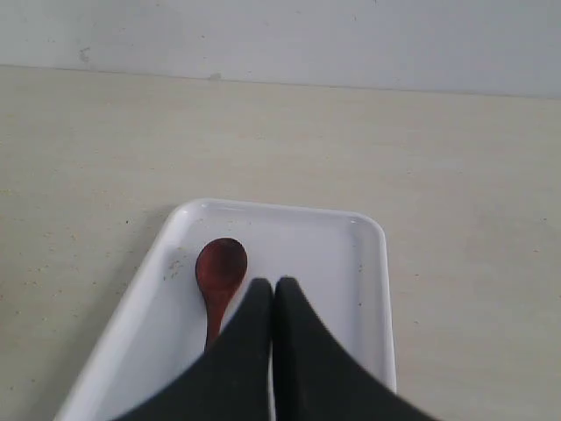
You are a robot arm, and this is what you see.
- The tray seen at x=351, y=263 — depth in centimetres? Round it.
- Close to 38 centimeters.
- To center the gripper on the tray seen at x=351, y=263, go left or right?
- right
- Quick one: lateral offset from the jaws to the spoon seen at x=219, y=272 in centimetres? Round it.
- Looks like 5 centimeters to the left.
- How far is it, along the gripper's heading, from the fingertips to the spoon seen at x=219, y=272 in centimetres? Round it.
- The spoon seen at x=219, y=272: 21 centimeters.
